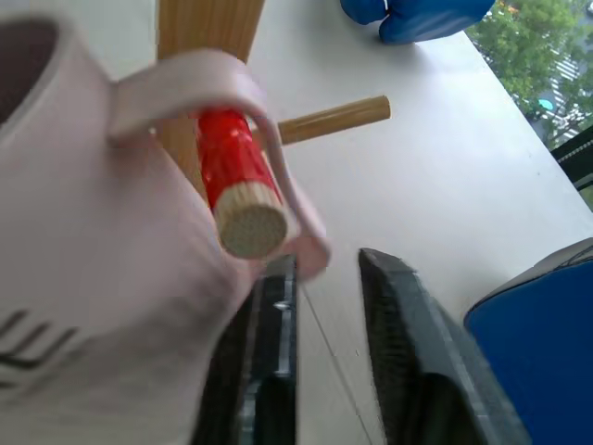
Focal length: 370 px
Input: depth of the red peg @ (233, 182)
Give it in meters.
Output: 0.065 m
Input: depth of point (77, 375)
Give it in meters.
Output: 0.069 m
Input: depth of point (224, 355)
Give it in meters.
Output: 0.067 m
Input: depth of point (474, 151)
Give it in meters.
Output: 0.411 m
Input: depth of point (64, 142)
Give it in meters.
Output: 0.063 m
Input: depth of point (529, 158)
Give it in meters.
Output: 0.461 m
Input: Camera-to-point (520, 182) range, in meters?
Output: 0.424 m
